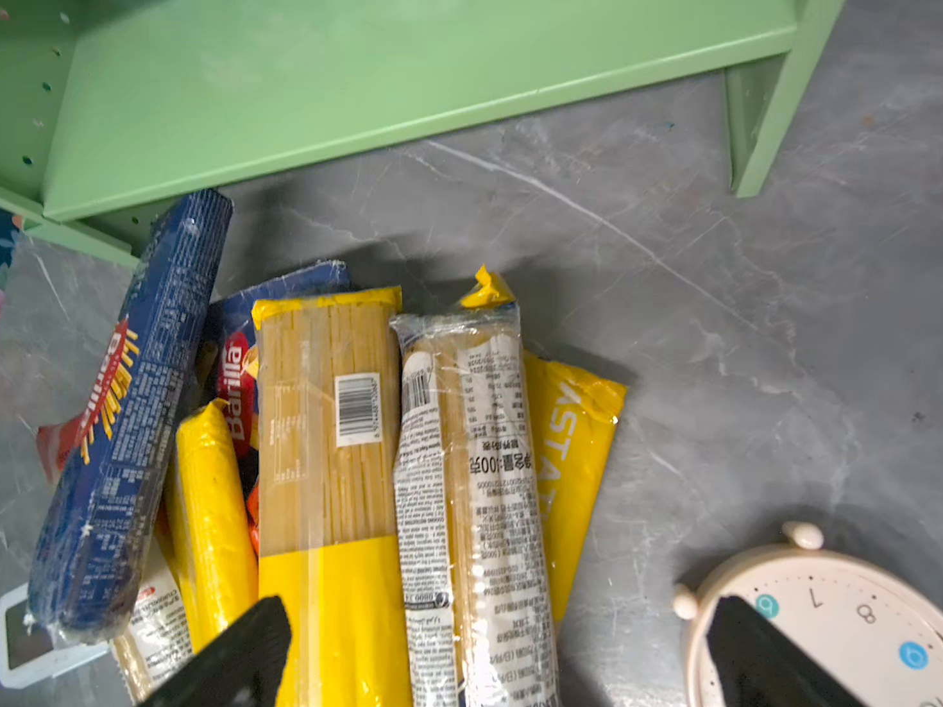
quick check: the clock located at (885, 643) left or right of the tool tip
right
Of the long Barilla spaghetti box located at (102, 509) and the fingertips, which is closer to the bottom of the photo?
the fingertips
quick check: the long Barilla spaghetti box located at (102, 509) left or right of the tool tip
left
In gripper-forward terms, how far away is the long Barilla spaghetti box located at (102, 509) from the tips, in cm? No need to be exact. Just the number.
12
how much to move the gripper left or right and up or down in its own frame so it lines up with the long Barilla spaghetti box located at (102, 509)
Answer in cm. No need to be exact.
left: 22 / down: 9
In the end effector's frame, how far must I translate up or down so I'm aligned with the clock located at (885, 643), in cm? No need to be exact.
down: 10
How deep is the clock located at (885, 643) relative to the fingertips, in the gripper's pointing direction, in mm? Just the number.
59
